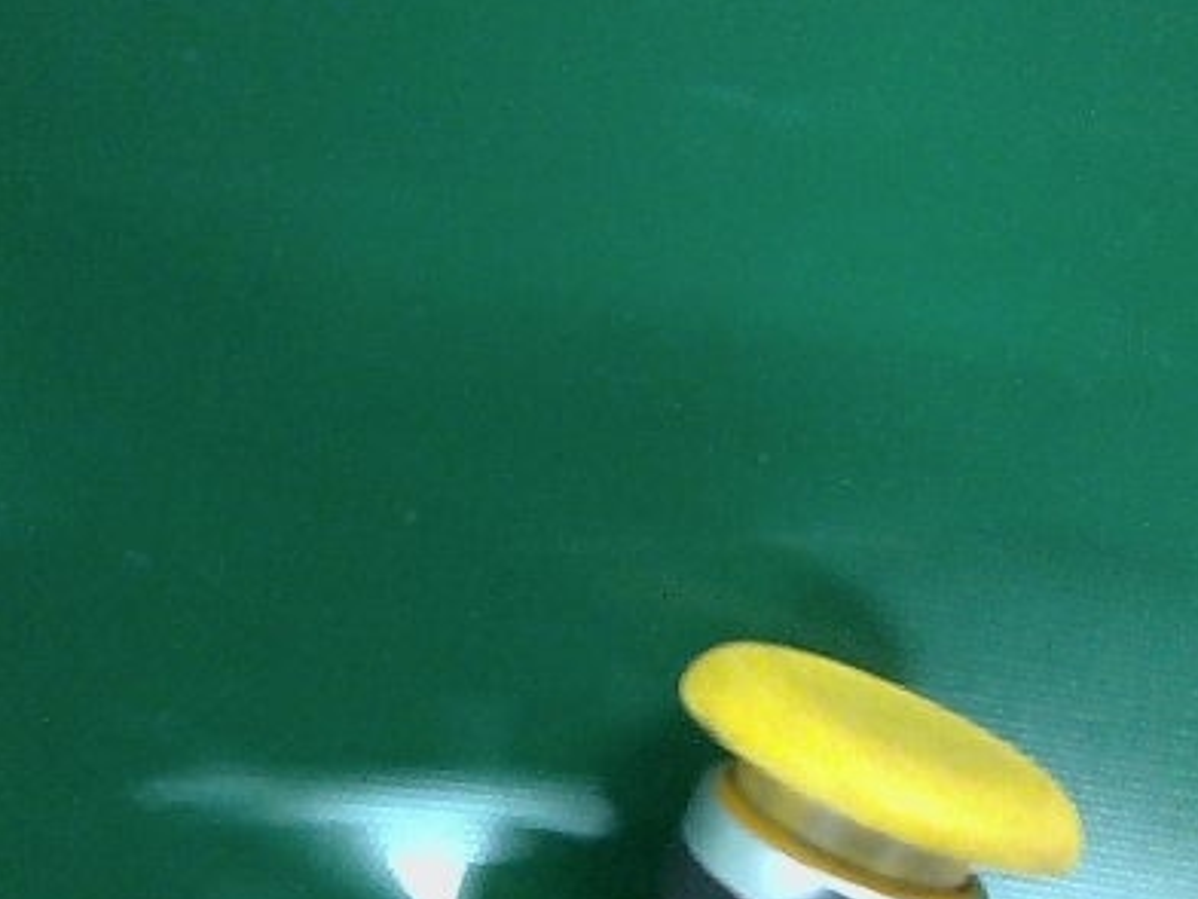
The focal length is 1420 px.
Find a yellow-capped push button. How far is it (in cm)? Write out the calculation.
Pixel: (857, 762)
Opposite edges: (682, 679), (1064, 870)
Size in pixels = √((1064 − 682)² + (870 − 679)²) = 427 px
True size ≈ 4.0 cm
Depth = focal length × true size / size in pixels = 1420 × 4.0 / 427 = 13.3 cm
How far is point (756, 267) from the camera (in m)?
0.141
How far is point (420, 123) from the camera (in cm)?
13.4
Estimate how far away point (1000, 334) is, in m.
0.146
